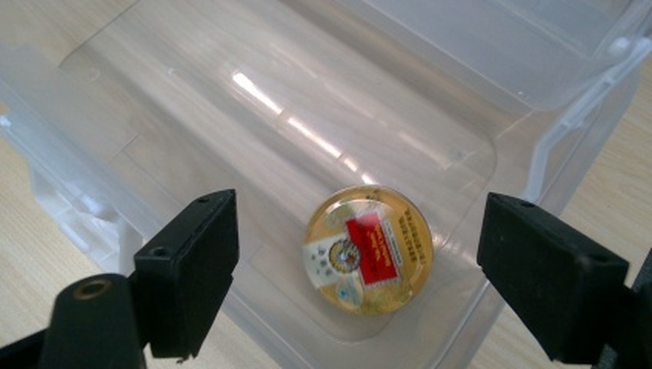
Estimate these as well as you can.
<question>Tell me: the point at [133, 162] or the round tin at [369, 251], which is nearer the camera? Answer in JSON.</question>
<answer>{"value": "round tin at [369, 251]"}</answer>
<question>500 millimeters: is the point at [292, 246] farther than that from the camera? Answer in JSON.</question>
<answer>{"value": false}</answer>
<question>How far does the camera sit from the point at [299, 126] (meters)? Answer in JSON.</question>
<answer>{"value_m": 0.243}</answer>
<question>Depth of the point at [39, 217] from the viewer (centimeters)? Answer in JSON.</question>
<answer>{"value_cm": 22.2}</answer>
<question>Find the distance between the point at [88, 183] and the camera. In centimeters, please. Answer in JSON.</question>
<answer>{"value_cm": 12.4}</answer>
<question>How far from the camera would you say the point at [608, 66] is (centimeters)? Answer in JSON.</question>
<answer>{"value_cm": 10.4}</answer>
